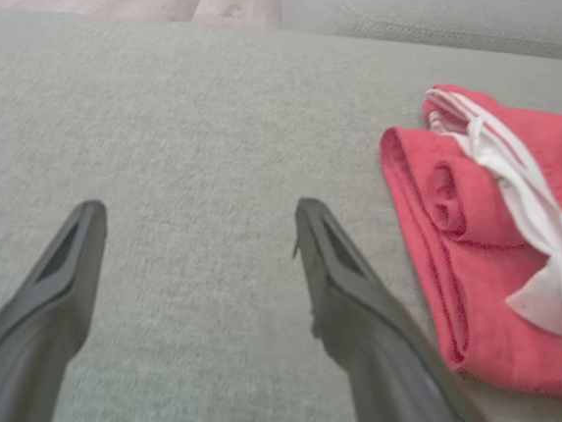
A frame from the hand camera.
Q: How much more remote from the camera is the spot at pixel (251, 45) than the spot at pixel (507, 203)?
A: by 15.0 cm
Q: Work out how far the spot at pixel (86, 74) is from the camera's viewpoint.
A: Its depth is about 27.5 cm.
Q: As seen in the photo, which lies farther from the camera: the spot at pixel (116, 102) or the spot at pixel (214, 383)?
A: The spot at pixel (116, 102), I'd say.
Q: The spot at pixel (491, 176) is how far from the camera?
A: 20.1 cm from the camera.
